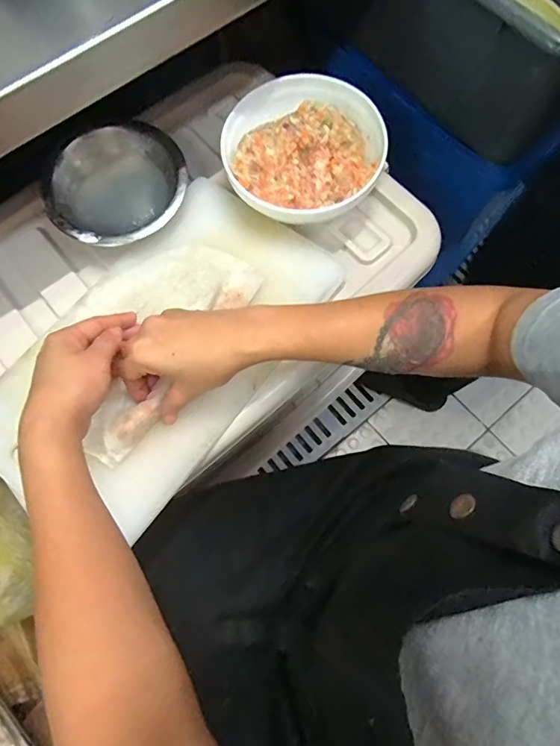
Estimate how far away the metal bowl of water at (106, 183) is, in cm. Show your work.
Edges: (41, 182), (189, 182)
Physical span ≈ 16.0 cm
Span in the image = 189 − 41 = 148 px
Focal length ≈ 450 px
Depth = focal length × physical span / span in the image = 450 × 16.0 / 148 = 48.6 cm
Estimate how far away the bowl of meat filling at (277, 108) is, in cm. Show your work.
Edges: (220, 149), (388, 149)
Physical span ≈ 18.1 cm
Span in the image = 388 − 220 = 168 px
Depth = focal length × physical span / span in the image = 450 × 18.1 / 168 = 48.5 cm
